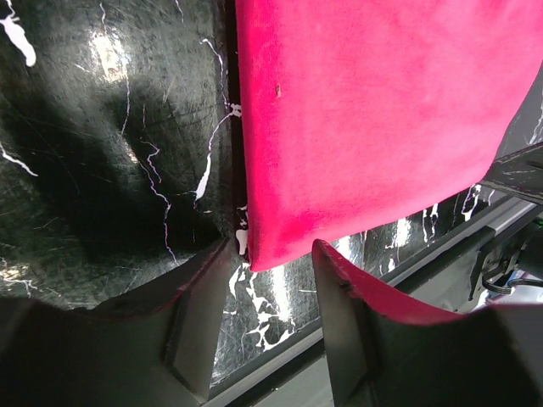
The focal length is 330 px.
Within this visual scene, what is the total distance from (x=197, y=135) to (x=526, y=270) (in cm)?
42.6

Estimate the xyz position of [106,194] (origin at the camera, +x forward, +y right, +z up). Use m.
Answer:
(0.114, -0.058, 0.004)

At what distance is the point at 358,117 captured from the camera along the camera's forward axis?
151 millimetres

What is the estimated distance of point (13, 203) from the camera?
0.327ft

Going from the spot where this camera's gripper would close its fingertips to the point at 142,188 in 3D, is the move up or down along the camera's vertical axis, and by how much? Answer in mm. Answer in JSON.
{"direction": "up", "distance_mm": 26}

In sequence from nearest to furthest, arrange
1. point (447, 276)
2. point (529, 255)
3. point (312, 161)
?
point (312, 161), point (447, 276), point (529, 255)

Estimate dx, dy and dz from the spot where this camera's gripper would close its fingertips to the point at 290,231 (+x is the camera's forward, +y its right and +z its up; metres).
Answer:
(0.006, 0.010, 0.008)

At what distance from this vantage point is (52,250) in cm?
11.1

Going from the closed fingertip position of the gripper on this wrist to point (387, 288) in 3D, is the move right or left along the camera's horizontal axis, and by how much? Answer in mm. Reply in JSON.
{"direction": "right", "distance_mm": 34}

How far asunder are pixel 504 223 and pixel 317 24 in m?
0.350

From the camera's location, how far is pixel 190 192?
132 mm

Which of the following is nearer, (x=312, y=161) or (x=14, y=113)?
(x=14, y=113)

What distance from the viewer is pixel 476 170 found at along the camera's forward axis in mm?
231

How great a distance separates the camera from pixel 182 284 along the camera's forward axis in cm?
9.1

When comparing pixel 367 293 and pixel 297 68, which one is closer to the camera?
pixel 367 293

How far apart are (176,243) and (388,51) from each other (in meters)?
0.124

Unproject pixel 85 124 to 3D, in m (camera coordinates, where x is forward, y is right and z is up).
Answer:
(0.102, -0.058, 0.026)

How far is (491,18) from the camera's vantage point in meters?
0.172

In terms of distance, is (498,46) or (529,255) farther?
(529,255)

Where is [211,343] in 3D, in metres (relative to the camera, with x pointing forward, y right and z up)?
(0.123, -0.023, -0.051)

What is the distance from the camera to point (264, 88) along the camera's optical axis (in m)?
0.120

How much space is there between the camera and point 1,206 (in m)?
0.098

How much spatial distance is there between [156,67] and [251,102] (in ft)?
0.111

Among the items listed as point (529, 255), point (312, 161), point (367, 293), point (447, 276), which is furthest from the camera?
point (529, 255)

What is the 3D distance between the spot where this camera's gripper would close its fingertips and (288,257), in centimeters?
1.8

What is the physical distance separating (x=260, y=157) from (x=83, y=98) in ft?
0.206

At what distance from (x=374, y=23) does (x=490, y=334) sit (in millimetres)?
135
